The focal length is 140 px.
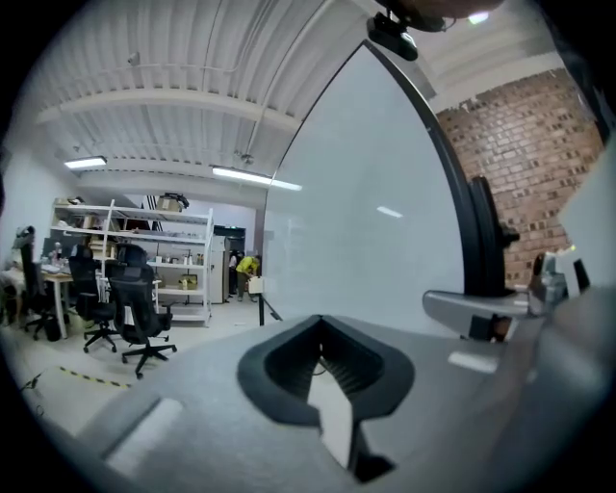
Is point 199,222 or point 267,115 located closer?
point 267,115

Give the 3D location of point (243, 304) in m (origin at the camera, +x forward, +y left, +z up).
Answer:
(2.627, 1.376, -1.199)

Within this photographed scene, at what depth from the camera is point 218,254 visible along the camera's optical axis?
243.8cm

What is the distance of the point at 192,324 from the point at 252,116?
2557 millimetres

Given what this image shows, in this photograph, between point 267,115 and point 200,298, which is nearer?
point 267,115

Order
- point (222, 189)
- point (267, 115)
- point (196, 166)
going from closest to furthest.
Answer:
point (267, 115), point (196, 166), point (222, 189)

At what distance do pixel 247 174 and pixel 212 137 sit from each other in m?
0.663

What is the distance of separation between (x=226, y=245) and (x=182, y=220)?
3.306 feet

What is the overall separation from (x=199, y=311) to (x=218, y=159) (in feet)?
7.596

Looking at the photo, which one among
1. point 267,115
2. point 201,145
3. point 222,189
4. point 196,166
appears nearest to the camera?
point 267,115

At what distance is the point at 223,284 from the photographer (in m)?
2.531

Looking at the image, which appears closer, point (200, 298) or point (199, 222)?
point (199, 222)

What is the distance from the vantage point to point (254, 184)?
2281 mm

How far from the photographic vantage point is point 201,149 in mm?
1452

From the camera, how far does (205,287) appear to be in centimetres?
157.6

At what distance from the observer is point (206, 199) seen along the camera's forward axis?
7.122 ft

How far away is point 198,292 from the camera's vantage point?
5.099 feet

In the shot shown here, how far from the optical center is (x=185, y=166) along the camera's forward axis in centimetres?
160.4

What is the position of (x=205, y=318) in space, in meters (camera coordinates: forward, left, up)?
(1.545, 1.403, -0.969)

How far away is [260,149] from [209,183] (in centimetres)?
110.4

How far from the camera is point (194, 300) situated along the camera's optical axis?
220.4cm

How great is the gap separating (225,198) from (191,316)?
1883mm

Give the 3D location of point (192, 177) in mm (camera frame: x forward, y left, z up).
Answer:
(1832, 1940, 1095)
